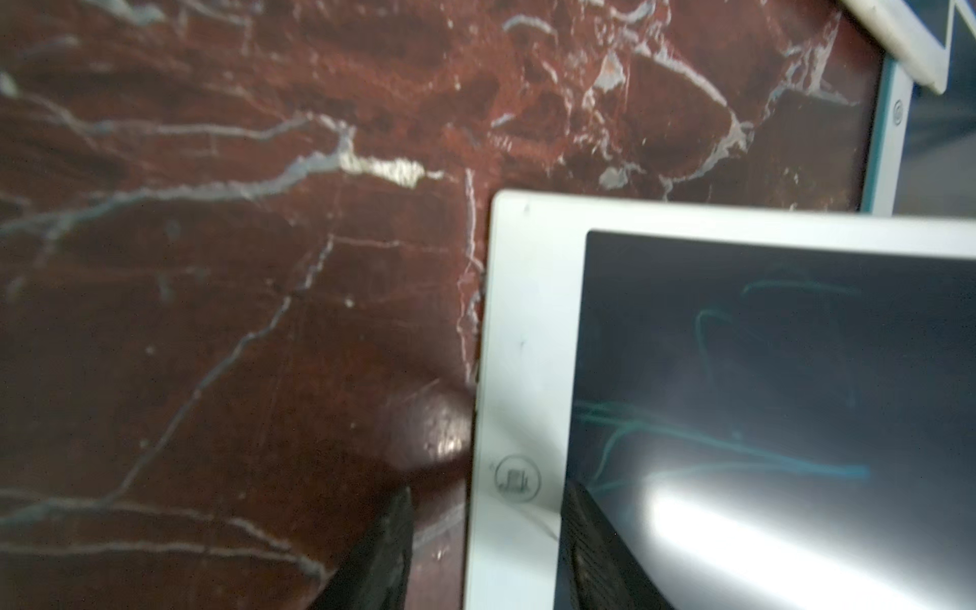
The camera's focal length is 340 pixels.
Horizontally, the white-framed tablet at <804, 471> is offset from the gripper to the right.
